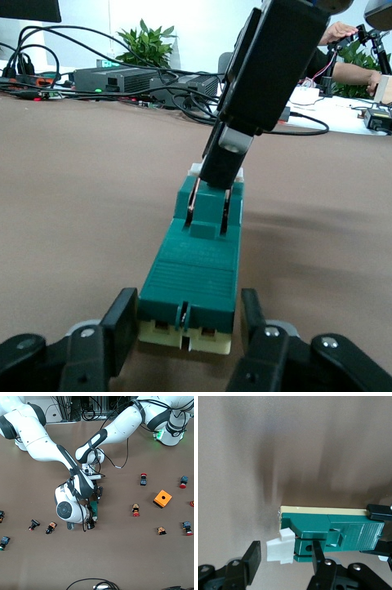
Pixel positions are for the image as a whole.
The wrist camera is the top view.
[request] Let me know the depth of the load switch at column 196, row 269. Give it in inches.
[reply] 6.2 in, roughly.
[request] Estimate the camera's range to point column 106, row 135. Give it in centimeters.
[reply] 46.4 cm.
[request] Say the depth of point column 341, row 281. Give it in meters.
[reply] Approximately 0.200 m.
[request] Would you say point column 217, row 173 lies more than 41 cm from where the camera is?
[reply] no
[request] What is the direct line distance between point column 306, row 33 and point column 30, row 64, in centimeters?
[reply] 81.1 cm
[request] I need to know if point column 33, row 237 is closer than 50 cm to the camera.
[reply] yes
